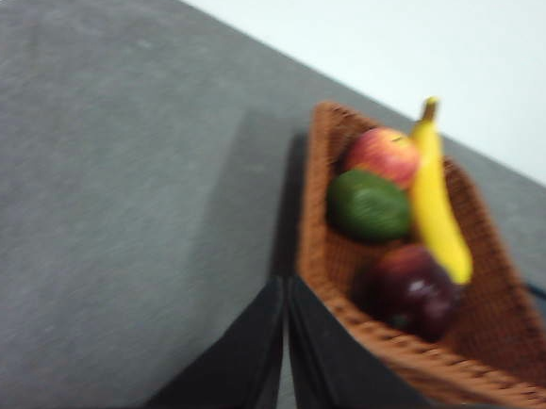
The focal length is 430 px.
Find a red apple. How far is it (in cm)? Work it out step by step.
Location: (383, 156)
Edges: (354, 144), (417, 166)
Size in the image = √((417 − 354)² + (166 − 144)²) = 67 px
Real size ≈ 6.2 cm
Depth = focal length × real size ÷ size in the image = 430 × 6.2 ÷ 67 = 39.8 cm
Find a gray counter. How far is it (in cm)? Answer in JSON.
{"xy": [120, 196], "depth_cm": 29.9}
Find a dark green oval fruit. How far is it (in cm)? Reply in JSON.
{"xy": [369, 206], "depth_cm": 34.4}
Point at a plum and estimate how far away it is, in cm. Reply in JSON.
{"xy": [406, 289], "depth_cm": 28.7}
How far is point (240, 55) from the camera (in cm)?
61.1
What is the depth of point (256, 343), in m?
0.086
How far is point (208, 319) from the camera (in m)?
0.259
